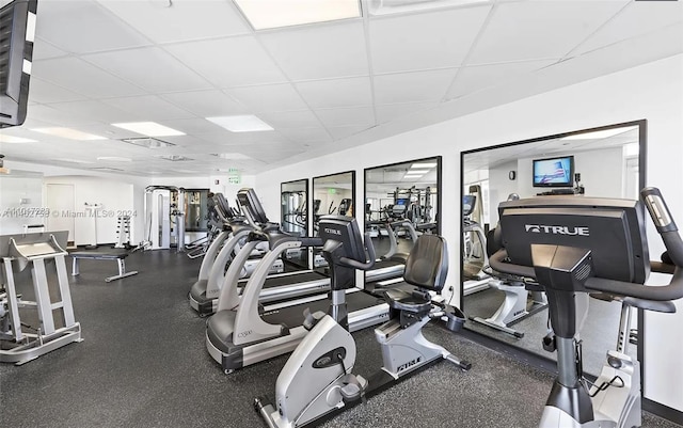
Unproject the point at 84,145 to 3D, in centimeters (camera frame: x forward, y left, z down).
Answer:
(480, 454, -121)

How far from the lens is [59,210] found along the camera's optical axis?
830 cm

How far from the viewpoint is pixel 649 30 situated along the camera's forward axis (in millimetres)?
1570

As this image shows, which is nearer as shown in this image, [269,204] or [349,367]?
[349,367]

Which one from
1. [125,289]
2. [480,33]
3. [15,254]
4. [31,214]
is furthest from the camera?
[31,214]

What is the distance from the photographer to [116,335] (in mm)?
2982

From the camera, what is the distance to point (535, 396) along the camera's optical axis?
80.4 inches

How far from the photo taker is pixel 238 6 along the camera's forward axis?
1.45 m

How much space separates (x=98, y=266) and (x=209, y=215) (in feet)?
8.80

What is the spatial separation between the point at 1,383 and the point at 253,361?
6.33 feet

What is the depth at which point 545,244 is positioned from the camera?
1.02m

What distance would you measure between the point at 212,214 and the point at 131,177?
4.55 meters

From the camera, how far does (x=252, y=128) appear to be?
3779 millimetres

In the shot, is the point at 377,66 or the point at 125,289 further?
the point at 125,289

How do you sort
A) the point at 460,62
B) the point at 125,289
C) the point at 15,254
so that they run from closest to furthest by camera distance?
the point at 460,62 < the point at 15,254 < the point at 125,289

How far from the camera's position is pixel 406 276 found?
2.46 metres

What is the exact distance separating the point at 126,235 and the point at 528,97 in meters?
9.72

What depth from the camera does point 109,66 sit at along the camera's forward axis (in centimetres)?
207

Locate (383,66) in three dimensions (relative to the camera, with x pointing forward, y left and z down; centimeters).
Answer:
(205, -32, -111)

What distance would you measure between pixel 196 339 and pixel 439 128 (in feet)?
12.0

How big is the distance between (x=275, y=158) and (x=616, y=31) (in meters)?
5.44

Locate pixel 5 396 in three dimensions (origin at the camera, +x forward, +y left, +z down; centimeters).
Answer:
(202, 250, 136)

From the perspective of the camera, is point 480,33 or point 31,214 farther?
point 31,214
